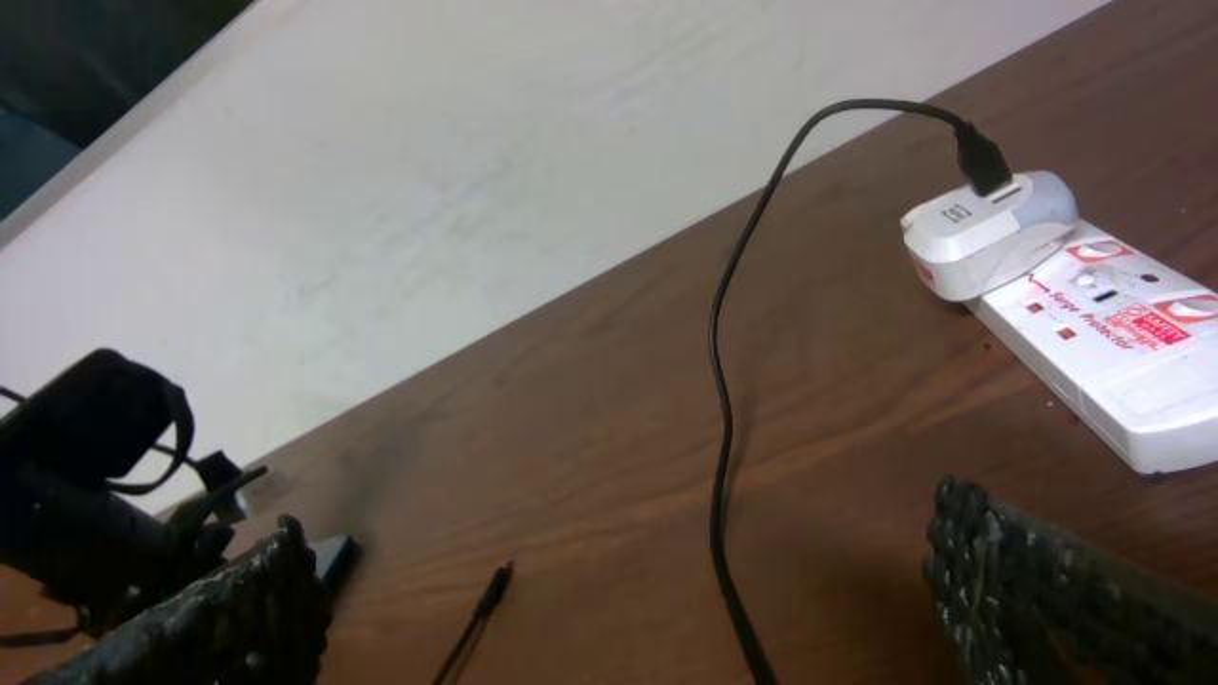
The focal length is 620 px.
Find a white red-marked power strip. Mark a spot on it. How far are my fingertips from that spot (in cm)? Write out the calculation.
Where the fingertips would meet: at (602, 566), depth: about 9.5 cm
White red-marked power strip: at (1100, 316), depth: about 24.5 cm
Ahead = object depth - fingertip depth = 24.5 - 9.5 = 15.0 cm
Right of the fingertips: about 20.0 cm
Down from the fingertips: about -4.4 cm
Straight-line distance = sqrt(ahead^2 + right^2 + down^2) = sqrt(15.0^2 + 20.0^2 + (-4.4)^2) = 25.4 cm
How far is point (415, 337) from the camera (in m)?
0.689
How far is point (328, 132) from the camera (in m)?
0.571
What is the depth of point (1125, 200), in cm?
32.0
